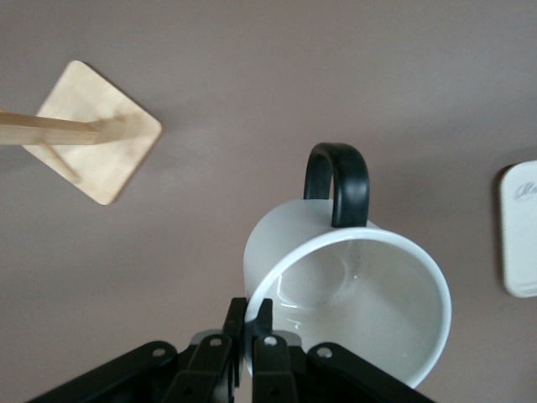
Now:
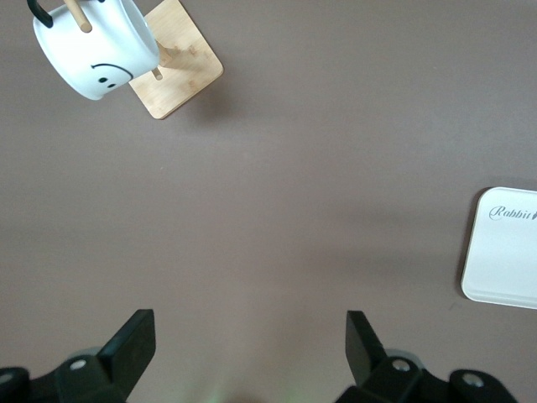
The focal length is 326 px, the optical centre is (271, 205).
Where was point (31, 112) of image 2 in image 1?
out of view
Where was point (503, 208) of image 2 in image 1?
[531, 185]
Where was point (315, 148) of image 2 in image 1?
[296, 181]
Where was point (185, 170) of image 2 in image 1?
[157, 250]
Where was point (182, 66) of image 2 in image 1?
[114, 137]
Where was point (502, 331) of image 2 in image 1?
out of view
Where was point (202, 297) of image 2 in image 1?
hidden
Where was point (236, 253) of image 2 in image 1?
hidden
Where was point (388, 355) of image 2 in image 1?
on the gripper
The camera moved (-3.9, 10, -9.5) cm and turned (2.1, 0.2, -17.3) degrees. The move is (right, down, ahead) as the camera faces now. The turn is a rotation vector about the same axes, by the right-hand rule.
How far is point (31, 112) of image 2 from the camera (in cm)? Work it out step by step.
In image 1: out of view, so can't triangulate
Estimated depth ≈ 62.3 cm
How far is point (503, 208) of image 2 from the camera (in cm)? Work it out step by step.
In image 1: (531, 185)
Lens distortion: small
Without the rotation = (531, 185) rotated by (-2.1, -0.2, 17.3) degrees = (522, 275)
Shift in y = 275 − 208 = 67 px
Pixels from centre = 275 − 205 = 70 px
Depth = (focal length × move down − pixels from centre × move ahead) ÷ shift = (326 × 10 − 70 × (-9.5)) ÷ 67 = (3260 − (-665)) ÷ 67 = 3925 ÷ 67 = 58.6 cm
